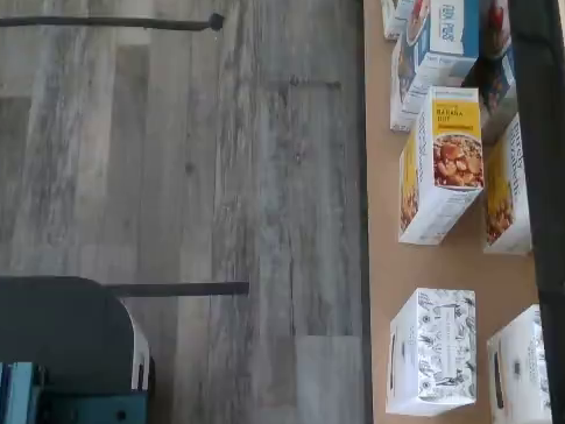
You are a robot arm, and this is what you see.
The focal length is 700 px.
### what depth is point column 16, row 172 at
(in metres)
1.080 metres from the camera.

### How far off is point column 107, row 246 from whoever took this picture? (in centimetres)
I'd estimate 104.0 centimetres.

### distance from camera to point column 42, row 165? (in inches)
Its depth is about 42.6 inches.

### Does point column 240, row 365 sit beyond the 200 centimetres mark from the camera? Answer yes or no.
no

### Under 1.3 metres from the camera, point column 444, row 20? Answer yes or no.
yes

